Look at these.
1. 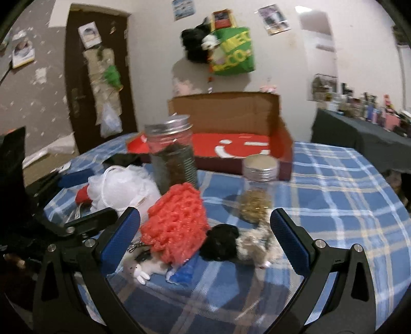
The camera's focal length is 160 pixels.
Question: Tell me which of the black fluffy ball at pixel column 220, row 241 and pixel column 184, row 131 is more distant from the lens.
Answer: Pixel column 184, row 131, by depth.

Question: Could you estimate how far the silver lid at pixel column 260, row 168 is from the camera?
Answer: The camera is 0.157 metres from the silver lid at pixel column 260, row 168.

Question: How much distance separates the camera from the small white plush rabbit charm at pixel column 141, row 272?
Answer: 0.119 metres from the camera.

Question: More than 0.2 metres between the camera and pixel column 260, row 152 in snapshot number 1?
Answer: Yes

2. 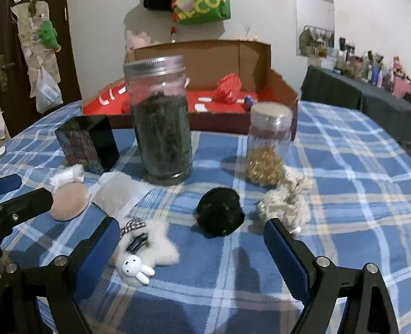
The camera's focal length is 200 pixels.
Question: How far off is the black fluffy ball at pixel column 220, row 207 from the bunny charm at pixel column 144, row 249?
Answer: Around 0.064 metres.

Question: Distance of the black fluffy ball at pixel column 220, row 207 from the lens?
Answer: Roughly 0.142 metres.

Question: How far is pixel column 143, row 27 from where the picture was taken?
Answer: It's roughly 1.078 metres from the lens.

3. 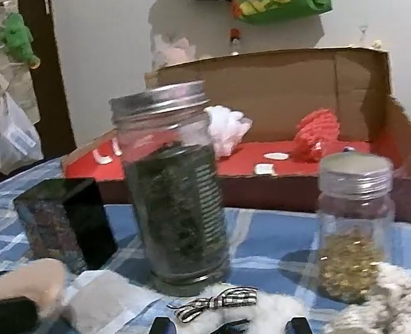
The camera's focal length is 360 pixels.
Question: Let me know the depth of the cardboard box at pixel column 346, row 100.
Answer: I'd say 0.483 metres.

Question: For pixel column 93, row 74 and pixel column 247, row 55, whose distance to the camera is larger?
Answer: That would be pixel column 93, row 74.

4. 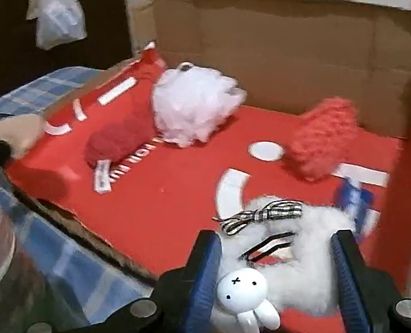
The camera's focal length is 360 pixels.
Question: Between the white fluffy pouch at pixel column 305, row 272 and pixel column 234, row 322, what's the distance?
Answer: My estimate is 0.029 metres.

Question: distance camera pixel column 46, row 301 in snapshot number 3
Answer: I'd say 0.156 metres.

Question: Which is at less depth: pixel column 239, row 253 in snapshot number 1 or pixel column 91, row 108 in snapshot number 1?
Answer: Pixel column 239, row 253 in snapshot number 1 is closest.

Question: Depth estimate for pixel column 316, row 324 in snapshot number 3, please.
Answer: About 0.168 metres.

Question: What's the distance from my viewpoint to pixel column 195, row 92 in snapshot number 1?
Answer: Its depth is about 1.330 metres.

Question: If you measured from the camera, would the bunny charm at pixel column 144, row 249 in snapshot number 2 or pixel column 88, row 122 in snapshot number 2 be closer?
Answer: It's the bunny charm at pixel column 144, row 249 in snapshot number 2.

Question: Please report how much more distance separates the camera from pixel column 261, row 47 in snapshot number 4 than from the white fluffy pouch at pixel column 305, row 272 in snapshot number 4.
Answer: Just about 0.271 metres.

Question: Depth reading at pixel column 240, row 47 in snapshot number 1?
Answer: Maybe 0.862 metres.

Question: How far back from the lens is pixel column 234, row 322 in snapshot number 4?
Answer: Somewhere near 0.110 metres.

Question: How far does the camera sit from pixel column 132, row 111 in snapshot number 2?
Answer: Close to 0.167 metres.

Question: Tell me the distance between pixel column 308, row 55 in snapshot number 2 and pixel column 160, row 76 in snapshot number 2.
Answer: It's about 1.349 metres.

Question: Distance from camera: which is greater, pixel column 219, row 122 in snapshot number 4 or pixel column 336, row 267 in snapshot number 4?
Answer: Pixel column 219, row 122 in snapshot number 4 is deeper.

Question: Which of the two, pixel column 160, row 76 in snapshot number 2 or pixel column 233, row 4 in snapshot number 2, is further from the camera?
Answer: Pixel column 233, row 4 in snapshot number 2 is the more distant one.

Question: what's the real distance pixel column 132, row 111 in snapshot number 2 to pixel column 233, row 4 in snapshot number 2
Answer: Around 1.270 metres, point to point.

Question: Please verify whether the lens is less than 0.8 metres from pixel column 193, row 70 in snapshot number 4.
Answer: Yes

